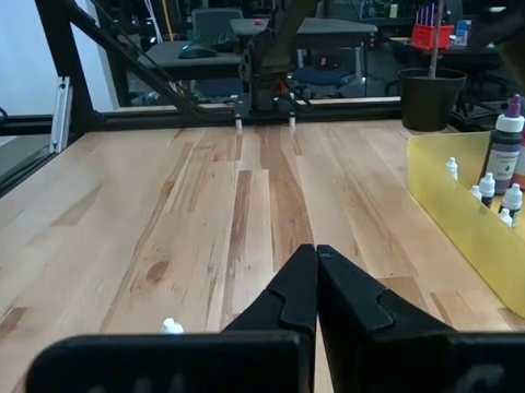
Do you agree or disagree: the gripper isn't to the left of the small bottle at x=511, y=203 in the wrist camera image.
disagree
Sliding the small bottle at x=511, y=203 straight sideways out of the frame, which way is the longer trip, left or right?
left
